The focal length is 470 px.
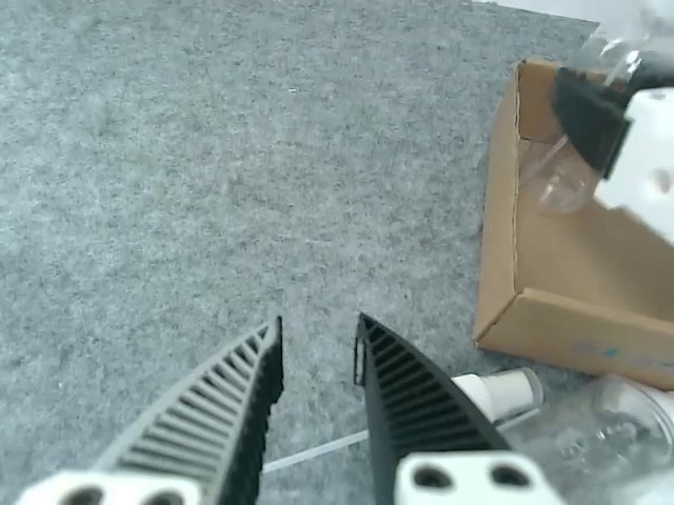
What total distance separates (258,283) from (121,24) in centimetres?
27.4

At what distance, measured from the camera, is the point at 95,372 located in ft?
0.80

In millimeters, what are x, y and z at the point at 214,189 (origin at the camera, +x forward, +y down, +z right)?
(309, -44, -80)

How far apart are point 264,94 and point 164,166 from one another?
0.10 metres

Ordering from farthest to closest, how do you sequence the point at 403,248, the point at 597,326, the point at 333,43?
1. the point at 333,43
2. the point at 403,248
3. the point at 597,326

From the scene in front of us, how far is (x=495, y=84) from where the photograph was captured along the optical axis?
0.38 metres

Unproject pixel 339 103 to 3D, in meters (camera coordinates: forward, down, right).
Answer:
(0.356, -0.115, 0.001)

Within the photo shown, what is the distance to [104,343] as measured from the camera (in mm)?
253

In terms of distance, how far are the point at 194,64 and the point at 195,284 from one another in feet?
0.63

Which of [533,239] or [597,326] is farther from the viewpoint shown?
[533,239]

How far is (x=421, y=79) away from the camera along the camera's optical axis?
1.227 ft

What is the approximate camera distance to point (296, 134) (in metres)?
0.34

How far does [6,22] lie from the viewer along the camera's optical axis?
39.4cm

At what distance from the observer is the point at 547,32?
412 millimetres

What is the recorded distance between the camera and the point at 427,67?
381 mm

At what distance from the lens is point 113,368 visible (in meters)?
0.25

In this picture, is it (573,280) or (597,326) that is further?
(573,280)

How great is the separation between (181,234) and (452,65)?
0.25 meters

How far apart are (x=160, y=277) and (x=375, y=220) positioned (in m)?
0.13

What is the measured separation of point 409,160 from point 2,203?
0.864ft

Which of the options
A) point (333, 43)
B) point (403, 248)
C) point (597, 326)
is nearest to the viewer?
point (597, 326)

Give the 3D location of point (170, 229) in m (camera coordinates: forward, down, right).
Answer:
(0.291, -0.017, -0.103)
